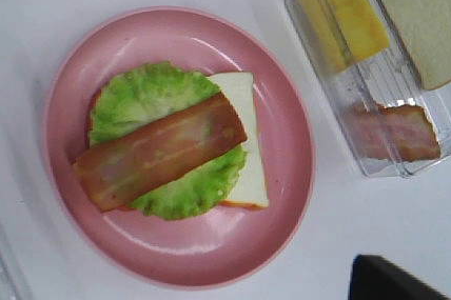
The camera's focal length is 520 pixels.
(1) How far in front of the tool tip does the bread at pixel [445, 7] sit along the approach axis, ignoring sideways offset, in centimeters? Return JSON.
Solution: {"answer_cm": 35.6}
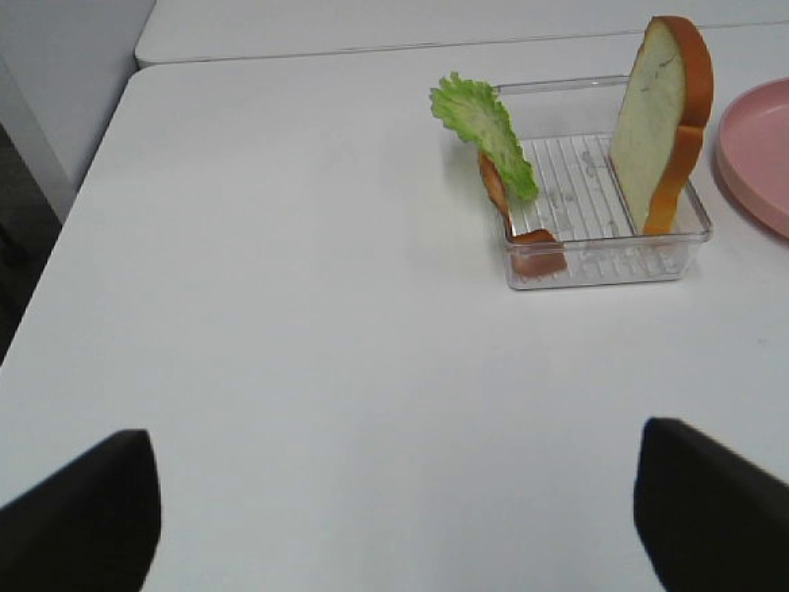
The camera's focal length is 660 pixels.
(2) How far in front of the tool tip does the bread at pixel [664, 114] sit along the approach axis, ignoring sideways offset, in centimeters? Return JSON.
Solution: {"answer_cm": 34.9}
